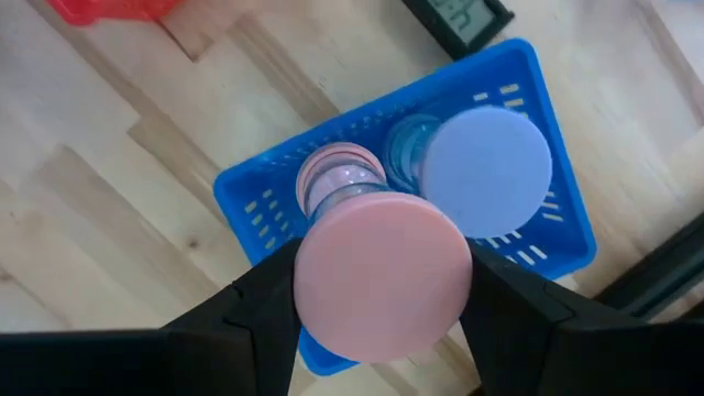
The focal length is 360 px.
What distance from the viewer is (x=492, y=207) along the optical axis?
0.120 m

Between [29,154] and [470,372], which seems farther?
[470,372]

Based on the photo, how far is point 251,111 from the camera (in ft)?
0.688

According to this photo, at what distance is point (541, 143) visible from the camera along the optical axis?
11.6 cm

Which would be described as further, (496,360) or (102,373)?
(496,360)

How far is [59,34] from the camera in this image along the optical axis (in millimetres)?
198

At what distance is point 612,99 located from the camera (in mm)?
215

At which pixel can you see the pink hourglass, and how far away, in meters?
[378, 274], 0.085 meters

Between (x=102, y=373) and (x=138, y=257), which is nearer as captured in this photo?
(x=102, y=373)

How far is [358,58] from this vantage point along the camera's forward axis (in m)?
0.205

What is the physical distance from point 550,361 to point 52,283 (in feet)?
0.921

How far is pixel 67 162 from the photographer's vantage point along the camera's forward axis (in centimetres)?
21.2

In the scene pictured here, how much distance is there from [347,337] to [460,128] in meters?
0.072

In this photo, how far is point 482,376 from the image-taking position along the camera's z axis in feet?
0.279

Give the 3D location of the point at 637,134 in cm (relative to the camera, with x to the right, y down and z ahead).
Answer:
(17.8, -3.7, 21.9)

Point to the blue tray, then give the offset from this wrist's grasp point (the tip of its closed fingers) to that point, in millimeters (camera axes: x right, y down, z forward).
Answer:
(275, 204), offset (-52, -14, 90)

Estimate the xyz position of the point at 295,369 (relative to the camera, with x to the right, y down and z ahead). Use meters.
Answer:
(-0.038, 0.119, 0.244)

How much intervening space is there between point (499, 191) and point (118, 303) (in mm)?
240

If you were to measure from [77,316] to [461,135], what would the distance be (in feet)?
0.862
